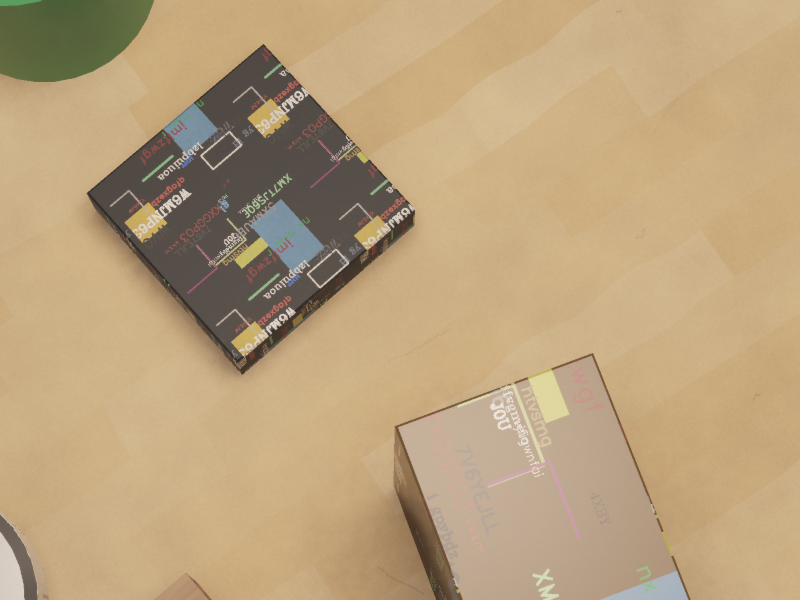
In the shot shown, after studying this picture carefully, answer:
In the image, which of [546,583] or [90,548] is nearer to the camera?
[546,583]

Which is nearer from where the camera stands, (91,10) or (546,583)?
(546,583)

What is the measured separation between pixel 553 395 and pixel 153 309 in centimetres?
21.9

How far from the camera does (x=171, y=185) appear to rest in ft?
2.667

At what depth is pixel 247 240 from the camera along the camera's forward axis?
31.86 inches

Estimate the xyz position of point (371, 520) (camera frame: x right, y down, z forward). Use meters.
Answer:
(-0.010, 0.081, 0.818)

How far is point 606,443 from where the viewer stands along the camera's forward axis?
2.173 feet

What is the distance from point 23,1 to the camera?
76.2cm

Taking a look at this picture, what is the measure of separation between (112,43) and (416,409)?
0.179m

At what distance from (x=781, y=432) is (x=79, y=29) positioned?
0.297 meters

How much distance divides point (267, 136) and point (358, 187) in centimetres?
3.9

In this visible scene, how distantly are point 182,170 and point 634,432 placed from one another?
193mm

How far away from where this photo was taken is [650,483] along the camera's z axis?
2.694 feet

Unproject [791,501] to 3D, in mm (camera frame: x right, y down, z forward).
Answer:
(145, 74, 820)

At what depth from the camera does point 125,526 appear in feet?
2.680

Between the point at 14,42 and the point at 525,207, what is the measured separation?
7.85 inches

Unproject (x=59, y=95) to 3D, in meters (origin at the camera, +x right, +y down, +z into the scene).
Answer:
(-0.130, -0.078, 0.849)

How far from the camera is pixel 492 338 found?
0.831 m

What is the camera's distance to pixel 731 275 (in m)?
0.836

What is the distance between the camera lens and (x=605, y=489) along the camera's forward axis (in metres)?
0.660
